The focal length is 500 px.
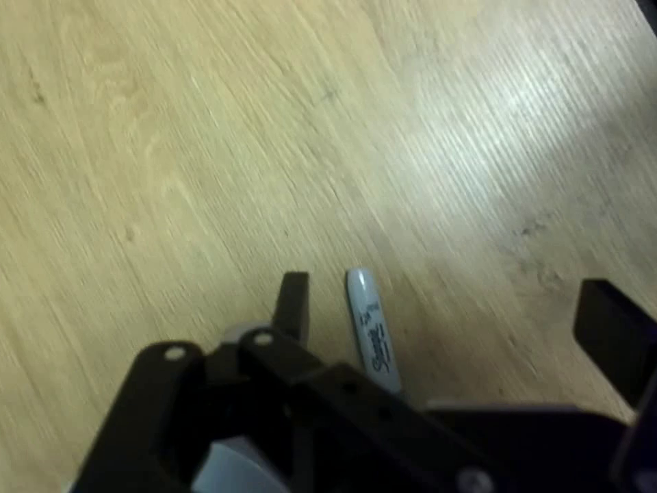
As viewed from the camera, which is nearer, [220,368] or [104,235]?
[220,368]

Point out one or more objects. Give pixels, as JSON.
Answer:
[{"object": "bowl", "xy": [239, 472]}]

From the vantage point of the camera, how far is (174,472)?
8.5 centimetres

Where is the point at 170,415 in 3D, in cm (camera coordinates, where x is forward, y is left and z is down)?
(9.1, 2.8, 3.1)

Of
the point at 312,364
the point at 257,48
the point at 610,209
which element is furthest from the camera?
the point at 257,48

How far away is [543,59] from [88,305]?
1.185 ft

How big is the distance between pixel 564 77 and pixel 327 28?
0.529 feet

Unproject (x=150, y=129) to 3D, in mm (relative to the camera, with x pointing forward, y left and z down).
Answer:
(366, 128, -85)

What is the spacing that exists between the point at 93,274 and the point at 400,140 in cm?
24.3

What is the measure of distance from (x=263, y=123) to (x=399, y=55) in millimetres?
104

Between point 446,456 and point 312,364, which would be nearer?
point 446,456

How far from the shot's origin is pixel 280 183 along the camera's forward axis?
1.158ft

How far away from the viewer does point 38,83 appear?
0.379m

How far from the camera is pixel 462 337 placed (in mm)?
336

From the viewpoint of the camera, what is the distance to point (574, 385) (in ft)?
1.069

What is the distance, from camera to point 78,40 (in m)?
0.374

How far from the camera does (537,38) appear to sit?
12.86 inches

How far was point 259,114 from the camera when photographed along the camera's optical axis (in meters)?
0.355
